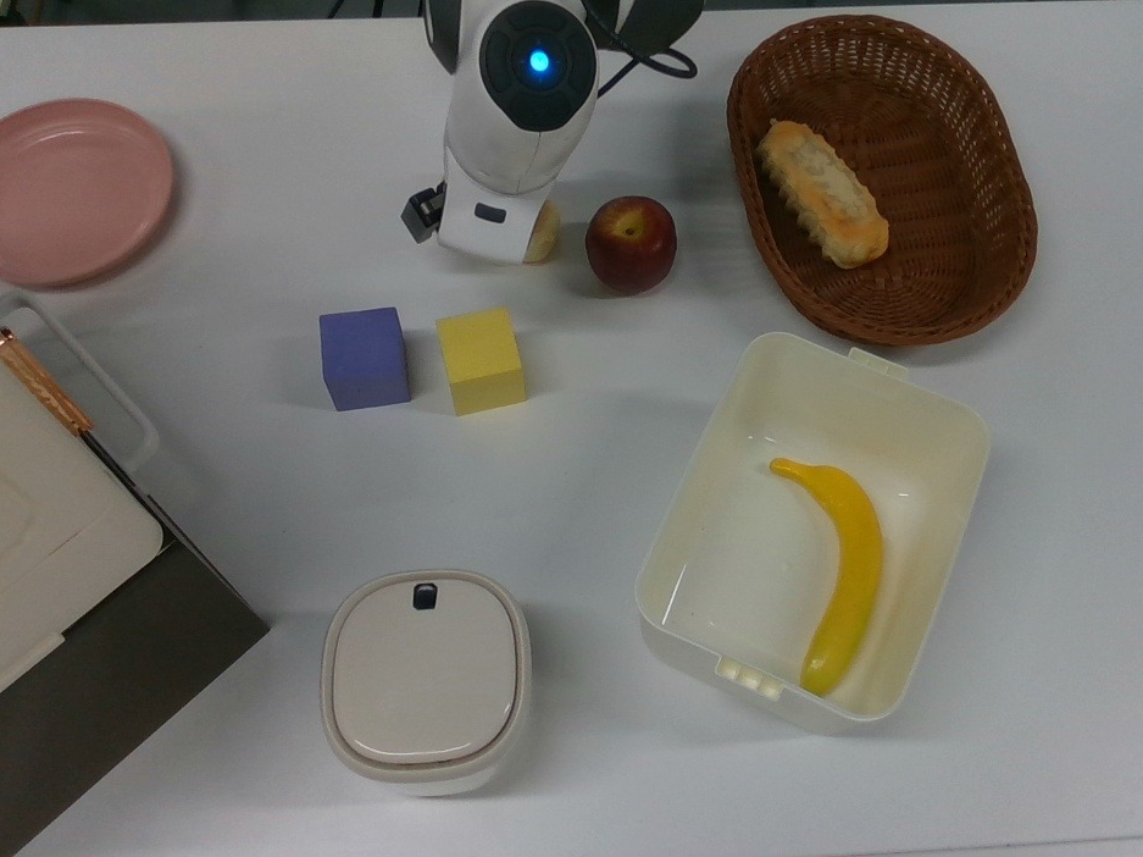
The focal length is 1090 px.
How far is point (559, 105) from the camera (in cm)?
63.0
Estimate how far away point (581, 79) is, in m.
0.631
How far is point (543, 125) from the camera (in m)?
0.635
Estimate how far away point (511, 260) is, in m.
0.773
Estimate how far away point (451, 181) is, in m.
0.751
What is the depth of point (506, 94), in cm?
62.2
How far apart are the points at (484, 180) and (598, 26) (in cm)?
12.6
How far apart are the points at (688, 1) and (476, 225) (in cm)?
20.6
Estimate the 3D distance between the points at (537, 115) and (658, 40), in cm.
13.0
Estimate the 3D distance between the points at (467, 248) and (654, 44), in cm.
18.8
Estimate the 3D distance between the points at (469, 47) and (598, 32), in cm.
10.0
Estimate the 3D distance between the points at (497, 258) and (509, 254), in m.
0.009
